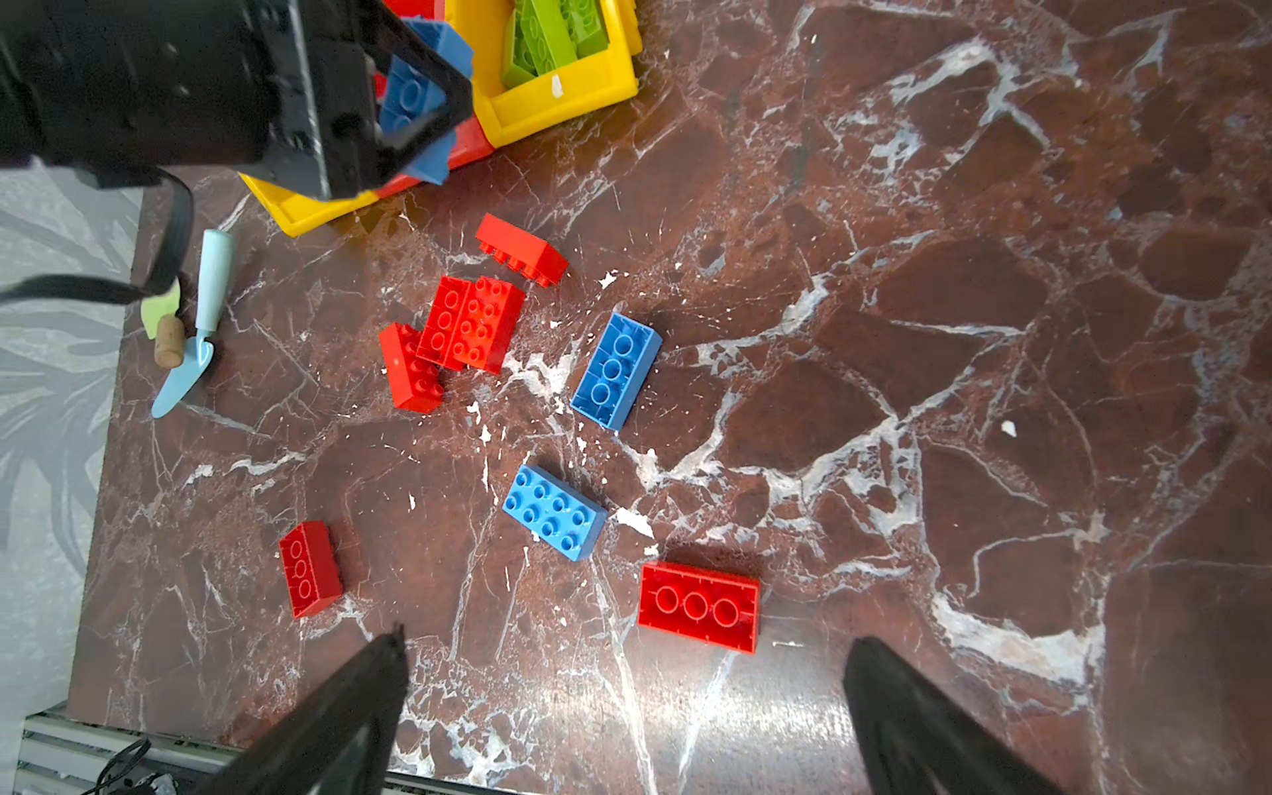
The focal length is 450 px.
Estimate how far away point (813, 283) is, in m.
0.268
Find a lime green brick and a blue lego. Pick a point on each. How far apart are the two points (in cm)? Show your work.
Lime green brick: at (593, 37), depth ~ 33.7 cm
Blue lego: at (629, 346), depth ~ 29.2 cm
Offset in the image plane ~ 22.3 cm
Depth offset = 33.7 - 29.2 = 4.5 cm
Straight-line distance = sqrt(offset in the image plane**2 + depth offset**2) = sqrt(22.3**2 + 4.5**2) = 22.7 cm
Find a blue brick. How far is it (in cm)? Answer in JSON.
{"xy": [413, 95], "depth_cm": 22.5}
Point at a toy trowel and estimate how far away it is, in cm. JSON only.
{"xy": [218, 244], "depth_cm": 48.4}
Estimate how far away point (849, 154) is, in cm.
27.1
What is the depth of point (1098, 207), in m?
0.221
